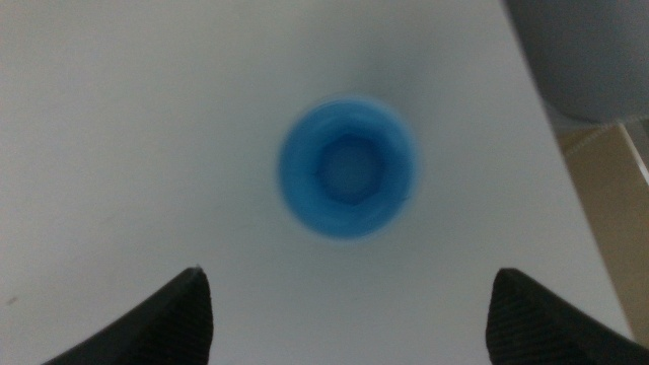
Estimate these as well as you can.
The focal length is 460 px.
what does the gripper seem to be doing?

probably reaching for a round item

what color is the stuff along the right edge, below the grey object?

it's brown.

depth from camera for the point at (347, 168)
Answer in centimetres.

30

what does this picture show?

a blurry view from above of a round blue object on a pale surface, with two dark gripper fingers at the bottom and a grey object and some brown material at the right.

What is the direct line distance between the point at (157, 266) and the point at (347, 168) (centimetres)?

14

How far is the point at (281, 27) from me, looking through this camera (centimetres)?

31

